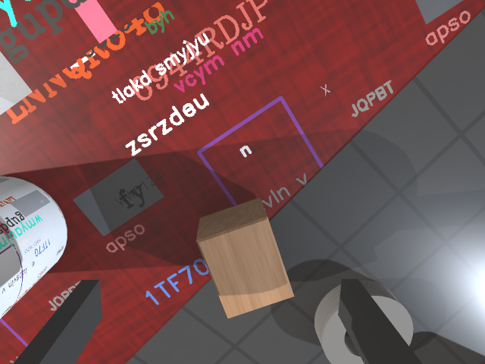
**Question:** Let me know the depth of the block at column 244, row 258.
**Answer:** 17.7 centimetres.

**Question:** Let me know the depth of the spot at pixel column 383, row 207.
**Answer:** 21.5 centimetres.

**Question:** Let me know the depth of the spot at pixel column 156, row 290.
**Answer:** 22.0 centimetres.

**Question:** Let me know the depth of the spot at pixel column 277, row 118.
**Answer:** 19.7 centimetres.

